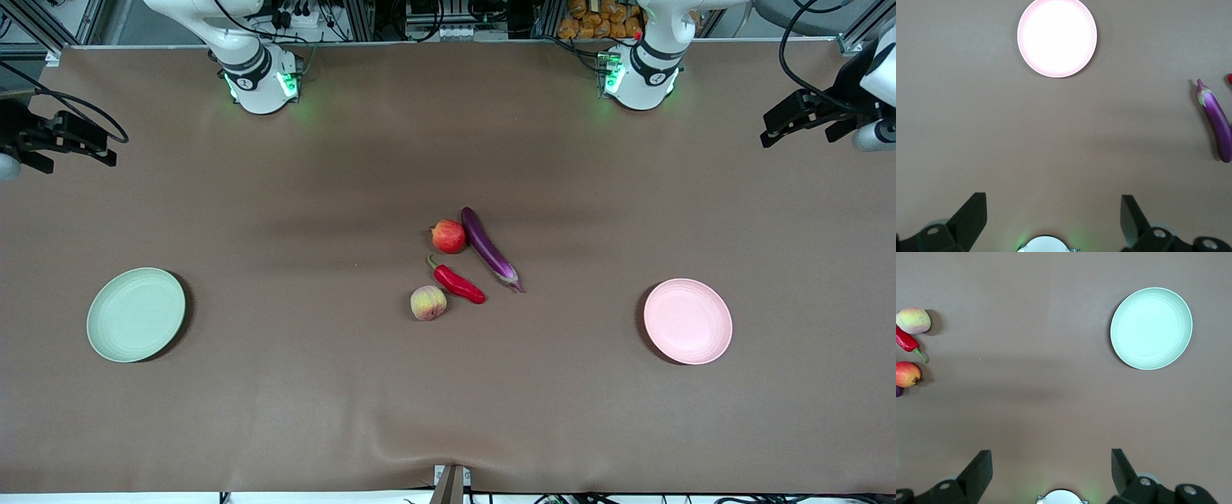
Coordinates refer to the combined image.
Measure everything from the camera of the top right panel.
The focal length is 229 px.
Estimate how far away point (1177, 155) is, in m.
0.655
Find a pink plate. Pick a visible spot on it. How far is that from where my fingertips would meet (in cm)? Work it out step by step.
Where the fingertips would meet: at (1053, 208), depth ≈ 16.4 cm
Pink plate: at (1057, 35), depth ≈ 58.2 cm
Ahead = object depth − fingertip depth = 58.2 − 16.4 = 41.8 cm
Right of the fingertips ≈ -1.6 cm
Down from the fingertips ≈ -28.2 cm
Total distance = √(ahead² + right² + down²) = √(41.8² + (-1.6)² + (-28.2)²) = 50.4 cm
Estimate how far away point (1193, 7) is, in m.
0.567
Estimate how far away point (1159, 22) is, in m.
0.576
